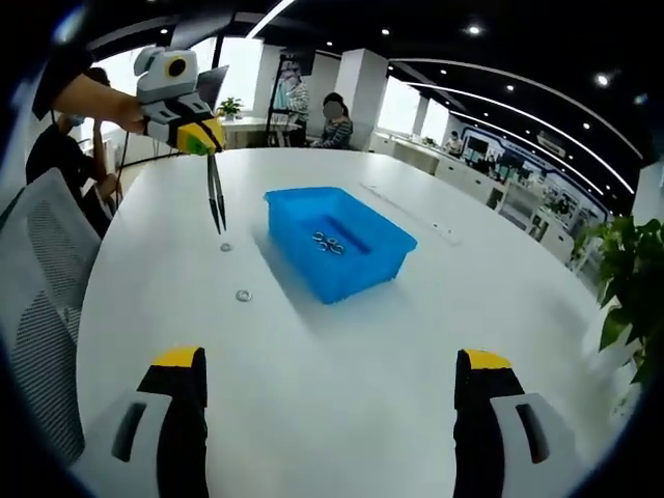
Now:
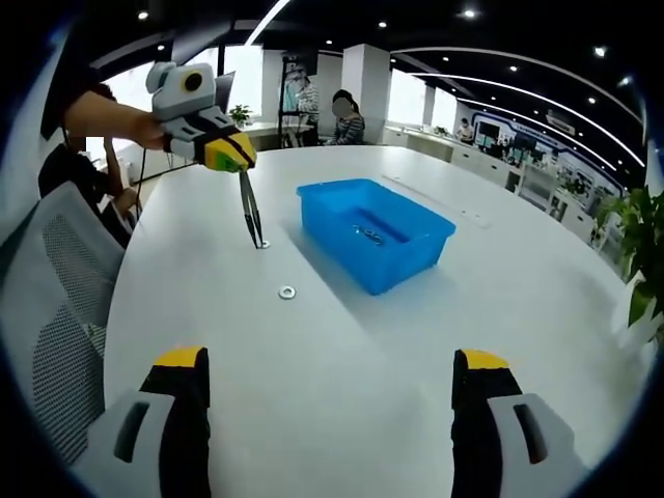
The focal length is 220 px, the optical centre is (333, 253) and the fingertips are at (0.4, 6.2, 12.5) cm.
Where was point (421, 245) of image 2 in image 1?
[381, 258]
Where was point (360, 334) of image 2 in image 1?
[310, 342]
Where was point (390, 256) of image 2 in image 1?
[348, 267]
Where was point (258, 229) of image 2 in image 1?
[222, 216]
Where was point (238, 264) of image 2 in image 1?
[201, 263]
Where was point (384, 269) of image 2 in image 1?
[340, 279]
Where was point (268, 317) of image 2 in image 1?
[224, 319]
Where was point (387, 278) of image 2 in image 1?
[342, 288]
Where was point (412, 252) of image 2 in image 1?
[371, 264]
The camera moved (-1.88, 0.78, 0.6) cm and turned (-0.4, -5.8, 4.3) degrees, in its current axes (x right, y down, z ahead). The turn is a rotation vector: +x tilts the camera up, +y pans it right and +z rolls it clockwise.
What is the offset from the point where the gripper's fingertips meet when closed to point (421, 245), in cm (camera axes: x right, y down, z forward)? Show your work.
Match in image 1: (381, 258)
Lens distortion: too large to triangulate
Depth ≈ 18.9 cm
Right of the camera ≈ 8.1 cm
Down from the camera ≈ -0.7 cm
From the fingertips = (right, down, depth) - fingertips = (8.1, -0.7, 18.9) - (0.4, 6.2, 12.5) = (7.7, -6.9, 6.4) cm
Between the fingers? no
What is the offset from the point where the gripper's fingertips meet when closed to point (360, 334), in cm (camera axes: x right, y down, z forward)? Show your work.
Match in image 1: (310, 342)
Lens distortion: too large to triangulate
Depth ≈ 16.6 cm
Right of the camera ≈ 2.2 cm
Down from the camera ≈ 6.5 cm
From the fingertips = (right, down, depth) - fingertips = (2.2, 6.5, 16.6) - (0.4, 6.2, 12.5) = (1.8, 0.3, 4.1) cm
Between the fingers? no
